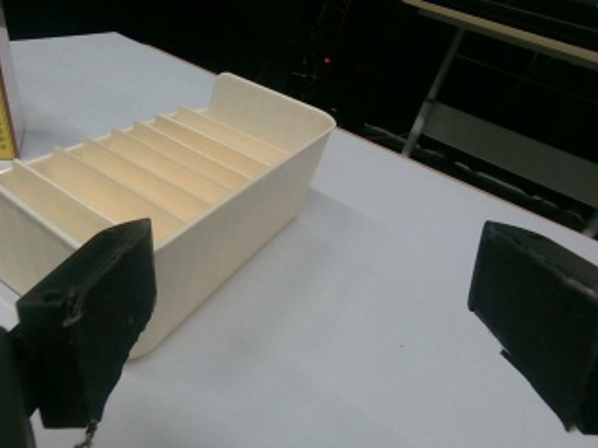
* **d(the point at (49, 183), the tray located at (159, 178)):** 6.8 cm
* **foreground pick, the point at (213, 168) vs the point at (189, 269):** the point at (189, 269)
* **camera depth of the point at (273, 70):** 213.8 cm
* **greater camera distance (the point at (572, 210), the tray located at (159, 178)):** the point at (572, 210)
